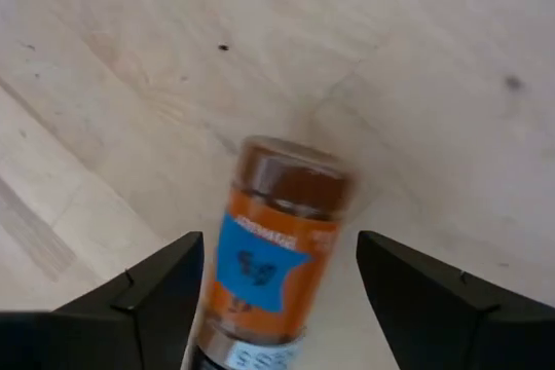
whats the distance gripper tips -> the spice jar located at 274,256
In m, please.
0.005
